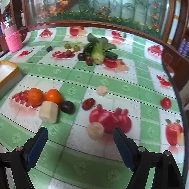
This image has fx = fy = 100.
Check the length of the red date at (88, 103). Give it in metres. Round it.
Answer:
0.03
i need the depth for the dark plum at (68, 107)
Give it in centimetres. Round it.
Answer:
18
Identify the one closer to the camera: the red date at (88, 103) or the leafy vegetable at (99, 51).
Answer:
red date
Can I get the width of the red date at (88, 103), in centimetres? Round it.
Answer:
2
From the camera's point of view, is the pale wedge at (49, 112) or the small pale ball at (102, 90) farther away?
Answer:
small pale ball
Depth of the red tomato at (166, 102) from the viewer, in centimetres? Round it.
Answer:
18
